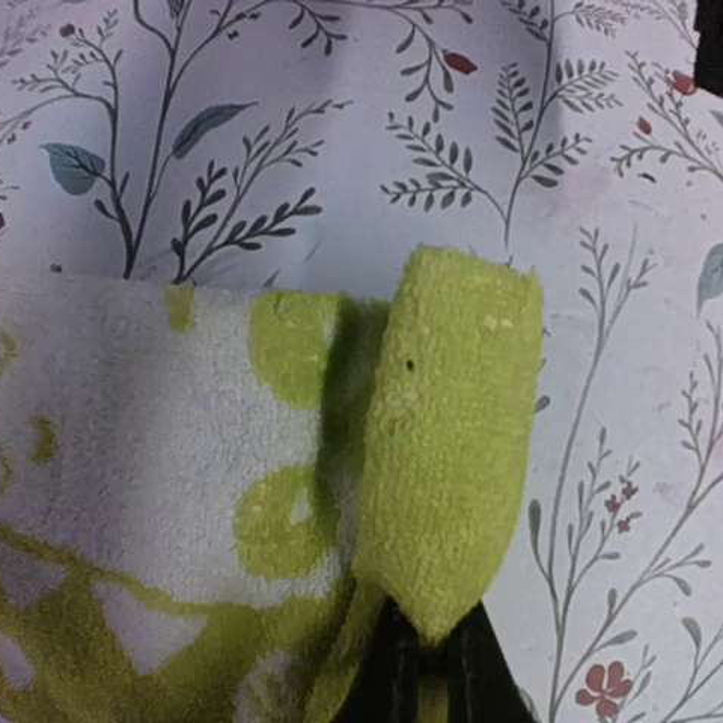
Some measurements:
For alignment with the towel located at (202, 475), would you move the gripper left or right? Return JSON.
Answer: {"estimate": "left"}
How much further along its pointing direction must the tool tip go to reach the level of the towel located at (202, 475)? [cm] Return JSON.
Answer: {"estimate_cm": 0.8}
